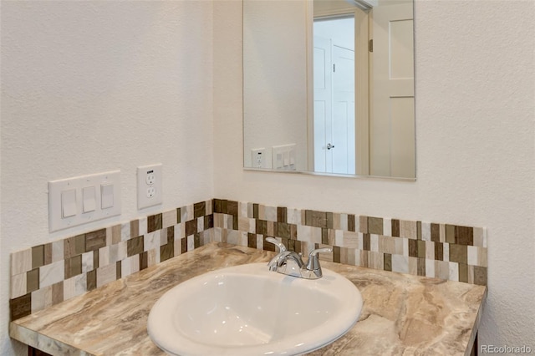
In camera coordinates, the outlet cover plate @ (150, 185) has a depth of 155.6 centimetres.
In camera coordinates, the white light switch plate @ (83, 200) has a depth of 138.2 centimetres.
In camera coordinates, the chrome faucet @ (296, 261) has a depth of 146.0 centimetres.
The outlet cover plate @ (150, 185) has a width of 6.2 centimetres.
